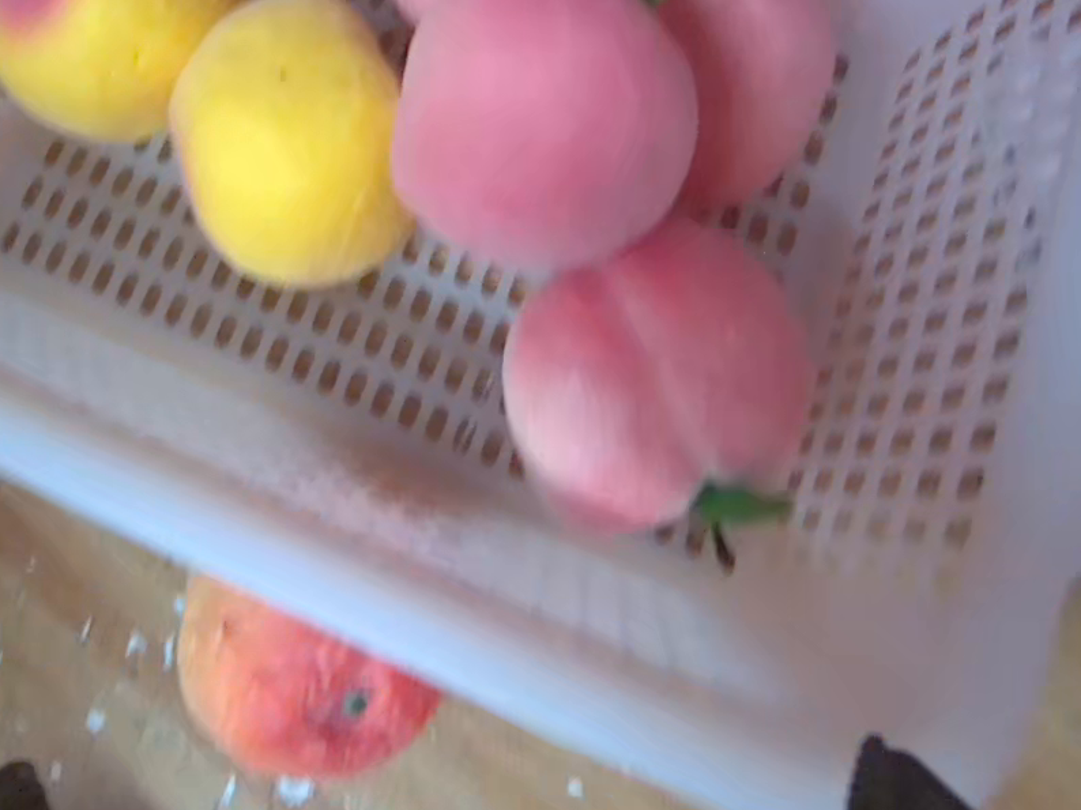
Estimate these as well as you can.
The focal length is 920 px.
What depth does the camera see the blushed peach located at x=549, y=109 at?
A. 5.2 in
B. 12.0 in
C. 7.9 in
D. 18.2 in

C

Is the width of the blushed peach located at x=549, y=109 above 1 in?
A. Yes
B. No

A

